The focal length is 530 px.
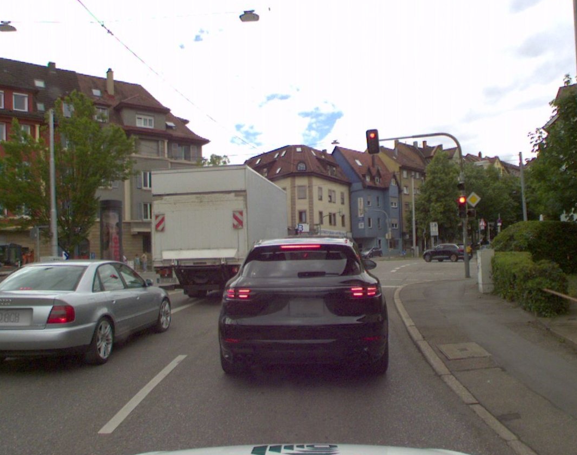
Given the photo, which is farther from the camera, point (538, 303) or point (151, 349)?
point (538, 303)

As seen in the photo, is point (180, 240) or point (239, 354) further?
point (180, 240)

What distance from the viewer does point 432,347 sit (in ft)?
23.7

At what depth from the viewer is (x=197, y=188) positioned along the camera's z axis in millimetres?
13586

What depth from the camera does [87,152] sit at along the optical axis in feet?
90.6

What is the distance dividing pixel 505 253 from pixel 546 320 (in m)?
5.14

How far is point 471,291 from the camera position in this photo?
43.7ft

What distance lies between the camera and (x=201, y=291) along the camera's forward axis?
606 inches

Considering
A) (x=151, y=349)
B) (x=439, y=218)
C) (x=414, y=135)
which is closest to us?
(x=151, y=349)

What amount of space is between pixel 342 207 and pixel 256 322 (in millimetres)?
60652

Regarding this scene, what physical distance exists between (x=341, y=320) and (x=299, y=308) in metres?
0.47

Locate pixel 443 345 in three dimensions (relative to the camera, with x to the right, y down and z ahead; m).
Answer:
(2.13, 1.61, 7.21)

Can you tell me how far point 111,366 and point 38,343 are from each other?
1.04 metres

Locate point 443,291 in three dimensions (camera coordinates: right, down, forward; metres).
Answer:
(4.14, 1.69, 14.07)

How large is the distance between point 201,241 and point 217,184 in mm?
1486

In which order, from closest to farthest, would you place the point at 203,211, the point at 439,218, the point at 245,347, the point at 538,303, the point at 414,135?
the point at 245,347
the point at 538,303
the point at 203,211
the point at 414,135
the point at 439,218

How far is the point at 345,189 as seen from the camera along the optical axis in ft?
257

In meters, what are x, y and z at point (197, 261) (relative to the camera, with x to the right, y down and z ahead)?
(-2.35, 0.86, 13.50)

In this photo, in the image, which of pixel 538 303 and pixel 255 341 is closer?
pixel 255 341

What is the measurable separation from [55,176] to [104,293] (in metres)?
26.7

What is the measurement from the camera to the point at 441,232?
6462cm

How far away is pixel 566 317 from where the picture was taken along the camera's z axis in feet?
26.6

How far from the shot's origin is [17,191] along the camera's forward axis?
27.9 metres
